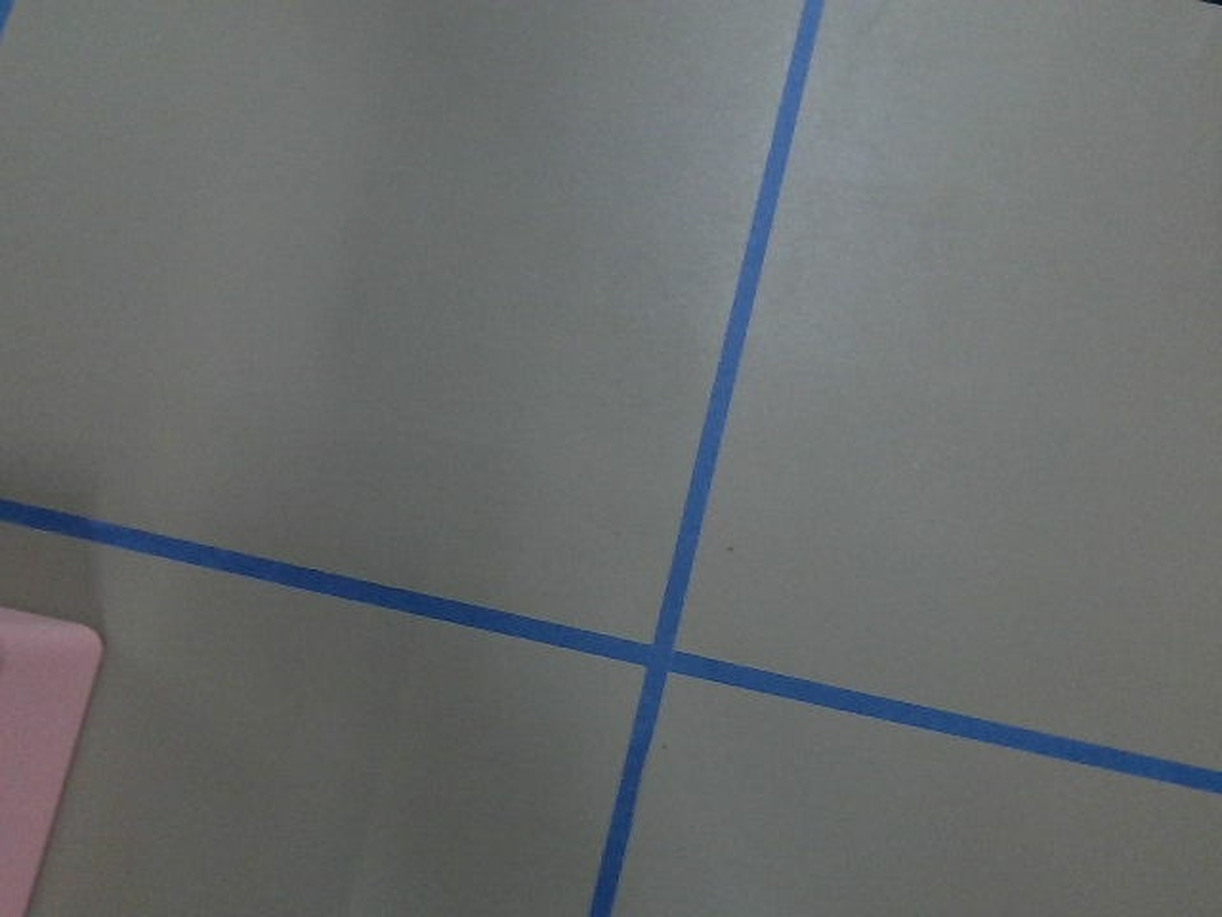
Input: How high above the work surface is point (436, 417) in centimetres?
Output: It's 0.0 cm up.
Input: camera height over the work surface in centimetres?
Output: The camera is at 41.9 cm.
